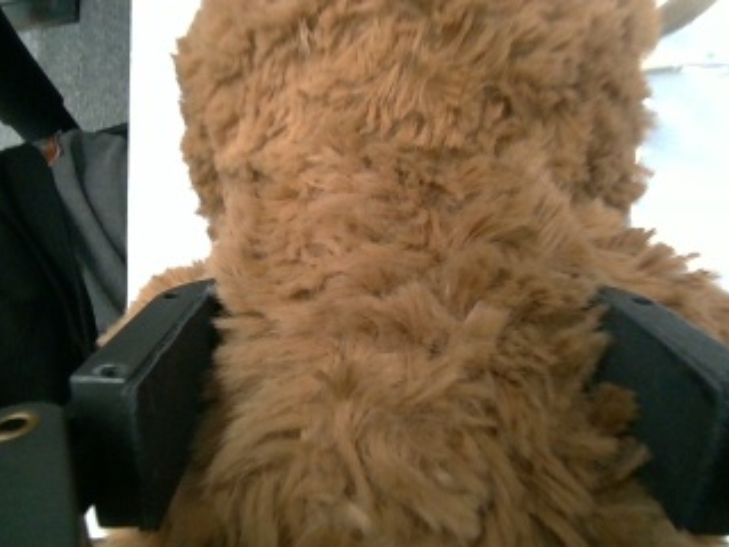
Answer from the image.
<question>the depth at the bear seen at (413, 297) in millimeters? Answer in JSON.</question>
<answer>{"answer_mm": 82}</answer>
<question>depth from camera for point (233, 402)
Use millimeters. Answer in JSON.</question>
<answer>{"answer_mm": 79}</answer>
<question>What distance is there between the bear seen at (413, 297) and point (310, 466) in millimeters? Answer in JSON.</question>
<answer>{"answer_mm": 31}</answer>
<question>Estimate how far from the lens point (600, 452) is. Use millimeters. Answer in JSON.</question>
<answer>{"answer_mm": 76}</answer>
